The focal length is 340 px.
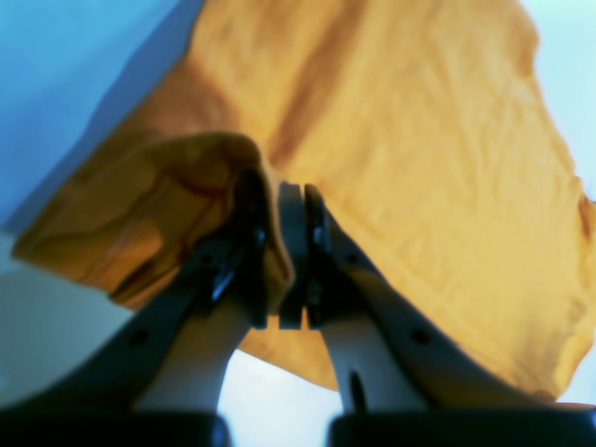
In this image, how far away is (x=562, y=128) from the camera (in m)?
0.33

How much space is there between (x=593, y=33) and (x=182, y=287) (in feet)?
1.51

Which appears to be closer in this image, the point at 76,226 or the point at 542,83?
the point at 76,226

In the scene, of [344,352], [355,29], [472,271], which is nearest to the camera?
[344,352]

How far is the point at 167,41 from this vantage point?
11.9 cm

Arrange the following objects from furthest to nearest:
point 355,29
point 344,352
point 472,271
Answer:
point 472,271 → point 355,29 → point 344,352

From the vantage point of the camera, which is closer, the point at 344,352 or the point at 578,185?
the point at 344,352

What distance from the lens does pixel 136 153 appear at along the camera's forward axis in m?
0.12

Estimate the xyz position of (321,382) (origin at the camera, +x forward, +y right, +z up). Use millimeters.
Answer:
(186, 13, -88)

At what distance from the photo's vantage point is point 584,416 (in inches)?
1.61

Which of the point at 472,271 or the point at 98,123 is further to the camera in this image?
the point at 472,271

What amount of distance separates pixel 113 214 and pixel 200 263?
5.0cm

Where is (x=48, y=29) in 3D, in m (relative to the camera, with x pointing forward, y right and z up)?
(0.099, -0.076, 0.059)

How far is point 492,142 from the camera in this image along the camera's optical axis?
0.26m

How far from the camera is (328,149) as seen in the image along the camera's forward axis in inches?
6.71

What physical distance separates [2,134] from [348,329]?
11.4 centimetres

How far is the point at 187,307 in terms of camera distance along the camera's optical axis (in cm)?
7.0

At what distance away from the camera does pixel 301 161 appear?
163mm

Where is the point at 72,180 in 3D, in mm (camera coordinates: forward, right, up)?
(109, -75, 14)

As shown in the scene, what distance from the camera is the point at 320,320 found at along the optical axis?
100 millimetres

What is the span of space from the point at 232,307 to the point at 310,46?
126mm

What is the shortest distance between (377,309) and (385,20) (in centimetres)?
16.6

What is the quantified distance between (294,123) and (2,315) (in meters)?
0.13
